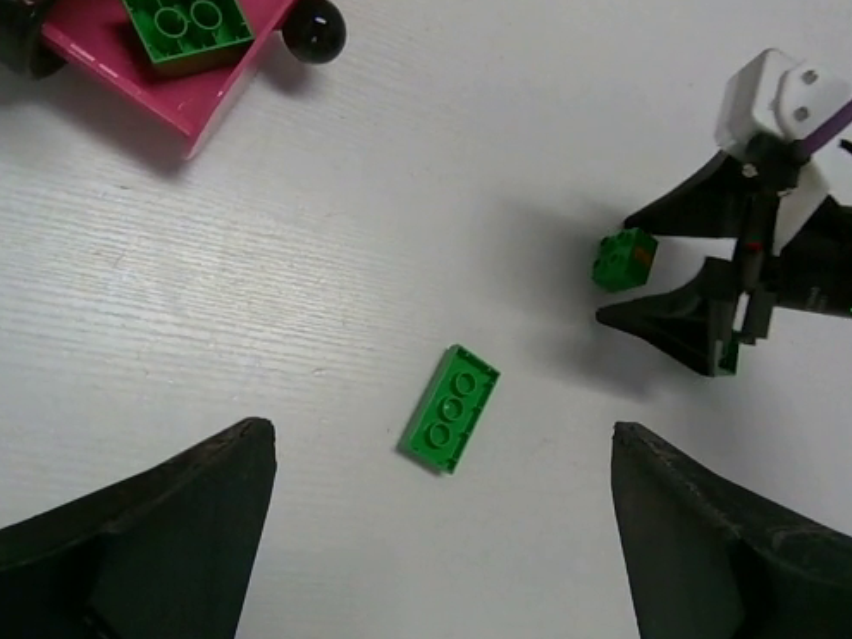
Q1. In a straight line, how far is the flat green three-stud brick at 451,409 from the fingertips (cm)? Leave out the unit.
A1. 22.3

